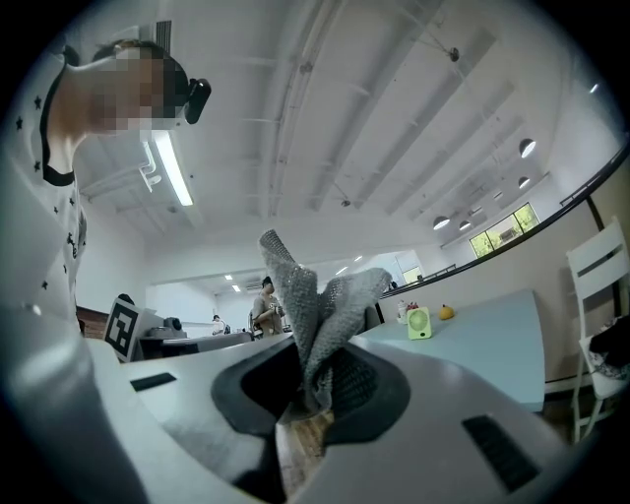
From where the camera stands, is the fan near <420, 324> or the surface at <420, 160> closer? That's the fan near <420, 324>.
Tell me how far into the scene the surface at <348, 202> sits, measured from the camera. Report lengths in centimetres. That's 274.6 cm.
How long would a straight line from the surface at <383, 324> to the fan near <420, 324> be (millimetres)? Around 689 mm, point to point.
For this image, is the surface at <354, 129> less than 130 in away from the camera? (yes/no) yes
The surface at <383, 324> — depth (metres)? 1.243 m.
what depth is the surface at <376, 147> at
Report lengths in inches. 99.7 in.
